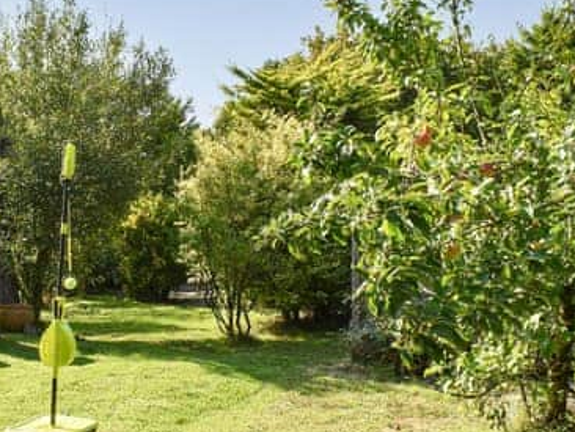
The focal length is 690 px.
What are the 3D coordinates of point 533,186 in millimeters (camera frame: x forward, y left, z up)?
(3656, -1227, 147)

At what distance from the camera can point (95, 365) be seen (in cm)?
875

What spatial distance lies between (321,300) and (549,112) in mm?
8329

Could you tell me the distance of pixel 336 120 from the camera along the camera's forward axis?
4.34 m

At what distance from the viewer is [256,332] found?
493 inches

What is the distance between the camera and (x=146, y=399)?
705cm

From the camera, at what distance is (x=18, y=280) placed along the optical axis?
12.7 metres

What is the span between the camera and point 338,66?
15747mm

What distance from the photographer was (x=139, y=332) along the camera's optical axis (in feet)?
39.8

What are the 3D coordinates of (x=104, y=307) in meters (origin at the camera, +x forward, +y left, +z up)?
(16.21, 4.39, -2.19)

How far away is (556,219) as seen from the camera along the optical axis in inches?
127

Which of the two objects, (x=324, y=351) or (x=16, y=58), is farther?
(x=16, y=58)

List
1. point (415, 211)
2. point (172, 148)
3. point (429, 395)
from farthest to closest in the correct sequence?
1. point (172, 148)
2. point (429, 395)
3. point (415, 211)

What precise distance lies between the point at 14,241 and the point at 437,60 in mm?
9256

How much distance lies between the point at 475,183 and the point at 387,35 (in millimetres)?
1374

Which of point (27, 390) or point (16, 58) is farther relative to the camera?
point (16, 58)

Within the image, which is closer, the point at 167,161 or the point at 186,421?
the point at 186,421

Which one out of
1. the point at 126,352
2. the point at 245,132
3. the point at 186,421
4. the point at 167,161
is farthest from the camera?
the point at 167,161

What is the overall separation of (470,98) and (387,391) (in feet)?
13.7

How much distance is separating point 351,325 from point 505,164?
6960 millimetres

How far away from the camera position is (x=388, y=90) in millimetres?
13906

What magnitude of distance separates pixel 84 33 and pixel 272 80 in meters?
4.61

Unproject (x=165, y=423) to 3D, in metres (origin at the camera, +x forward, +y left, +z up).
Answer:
(6.25, 1.12, -1.91)
